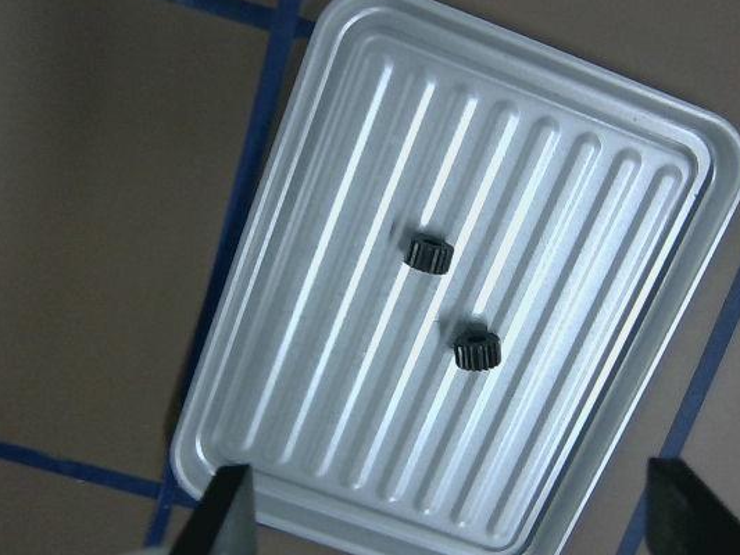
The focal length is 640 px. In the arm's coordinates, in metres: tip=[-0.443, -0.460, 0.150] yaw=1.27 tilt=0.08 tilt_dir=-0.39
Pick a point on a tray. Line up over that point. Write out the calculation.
Tray: at (562, 163)
Spot straight below the gripper: (426, 314)
Gap right in the picture ≈ 0.063 m
Gap up in the picture ≈ 0.071 m
Picture right, in the arm's axes = (cos(yaw), sin(yaw)) = (cos(1.27), sin(1.27)) = (0.296, 0.955)
Picture up, in the arm's axes = (-sin(yaw), cos(yaw)) = (-0.955, 0.296)
Move = gap right * picture right + gap up * picture up = 0.063 * (0.296, 0.955) + 0.071 * (-0.955, 0.296) = (-0.049, 0.081) m
Target = tip + move = (-0.443, -0.460) + (-0.049, 0.081) = (-0.492, -0.379) m
Length of the move = sqrt((-0.049)^2 + 0.081^2) = 0.095 m
Already lined up (within 0.02 m)? 0.095 >= 0.02, so no
